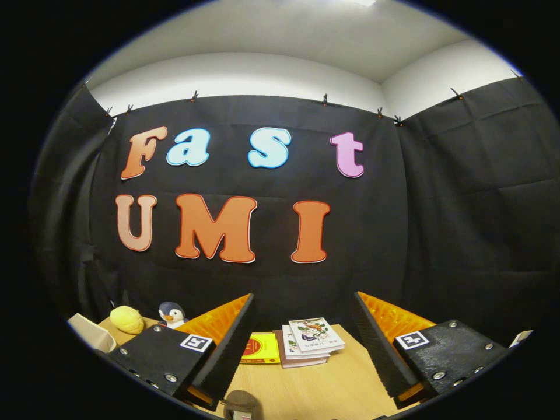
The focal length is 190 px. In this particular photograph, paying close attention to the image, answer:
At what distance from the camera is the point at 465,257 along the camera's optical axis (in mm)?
520

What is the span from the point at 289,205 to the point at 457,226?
2.629ft

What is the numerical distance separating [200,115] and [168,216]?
61.0 centimetres

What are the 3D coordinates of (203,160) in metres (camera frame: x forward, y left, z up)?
(0.810, 0.358, 0.260)

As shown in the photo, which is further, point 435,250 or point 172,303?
point 435,250

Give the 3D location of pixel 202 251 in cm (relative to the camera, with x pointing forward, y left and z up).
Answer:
(76.1, 34.0, -19.9)

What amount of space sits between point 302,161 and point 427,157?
701mm

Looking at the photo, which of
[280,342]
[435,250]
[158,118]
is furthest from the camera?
[158,118]

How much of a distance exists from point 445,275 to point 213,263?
107.9cm

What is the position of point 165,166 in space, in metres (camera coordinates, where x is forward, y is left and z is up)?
(0.786, 0.560, 0.242)

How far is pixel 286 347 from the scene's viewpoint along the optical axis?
1.611ft

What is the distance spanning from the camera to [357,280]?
31.68 inches

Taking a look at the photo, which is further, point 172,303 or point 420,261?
point 420,261

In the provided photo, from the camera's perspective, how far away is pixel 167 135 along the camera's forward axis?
2.647 feet

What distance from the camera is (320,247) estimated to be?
0.81m

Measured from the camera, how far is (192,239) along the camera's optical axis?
0.76 meters

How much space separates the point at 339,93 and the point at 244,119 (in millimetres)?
839

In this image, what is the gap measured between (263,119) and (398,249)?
3.414 ft

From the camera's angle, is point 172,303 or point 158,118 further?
point 158,118

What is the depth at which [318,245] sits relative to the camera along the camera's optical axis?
0.81m

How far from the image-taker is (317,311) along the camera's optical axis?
0.77 m

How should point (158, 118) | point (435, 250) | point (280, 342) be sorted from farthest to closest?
point (158, 118)
point (435, 250)
point (280, 342)

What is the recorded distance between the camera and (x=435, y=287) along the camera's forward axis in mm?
635
